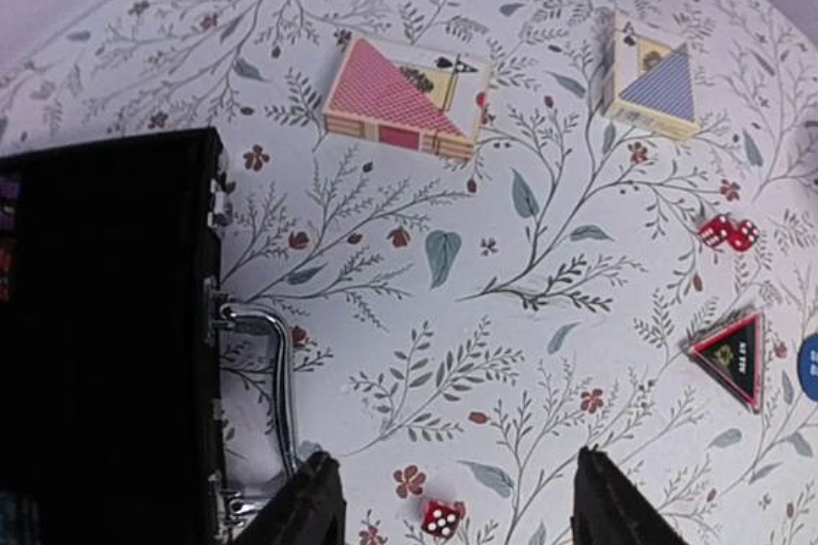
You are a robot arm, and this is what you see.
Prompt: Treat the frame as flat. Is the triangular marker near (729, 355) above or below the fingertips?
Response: above

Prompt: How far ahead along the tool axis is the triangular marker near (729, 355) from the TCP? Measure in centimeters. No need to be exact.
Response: 14

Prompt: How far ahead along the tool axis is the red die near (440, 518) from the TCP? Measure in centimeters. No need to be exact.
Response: 6

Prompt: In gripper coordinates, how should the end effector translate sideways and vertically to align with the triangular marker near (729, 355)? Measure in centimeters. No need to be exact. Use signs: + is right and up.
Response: (16, -9)

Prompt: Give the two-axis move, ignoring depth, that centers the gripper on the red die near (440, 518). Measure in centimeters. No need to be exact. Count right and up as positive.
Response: (-1, -12)

